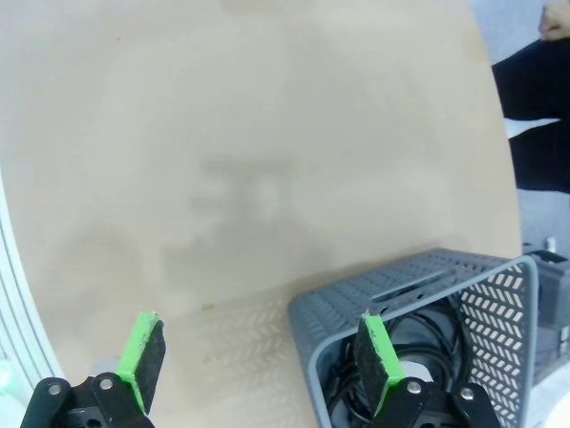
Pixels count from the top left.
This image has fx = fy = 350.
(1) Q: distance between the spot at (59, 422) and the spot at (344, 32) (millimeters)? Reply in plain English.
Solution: Straight-line distance, the spot at (59, 422) to the spot at (344, 32): 386 mm.
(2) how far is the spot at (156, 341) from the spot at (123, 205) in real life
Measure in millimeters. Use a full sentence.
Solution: The direct distance between the spot at (123, 205) and the spot at (156, 341) works out to 225 mm.
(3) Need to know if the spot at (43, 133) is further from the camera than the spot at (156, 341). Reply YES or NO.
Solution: YES
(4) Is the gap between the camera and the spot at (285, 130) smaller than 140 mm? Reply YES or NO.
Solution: NO
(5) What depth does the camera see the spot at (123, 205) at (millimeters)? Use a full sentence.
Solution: From the viewpoint of this photo, the spot at (123, 205) is 306 mm away.
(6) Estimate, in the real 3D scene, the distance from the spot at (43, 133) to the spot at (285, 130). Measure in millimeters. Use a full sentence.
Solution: The distance from the spot at (43, 133) to the spot at (285, 130) is 249 mm.
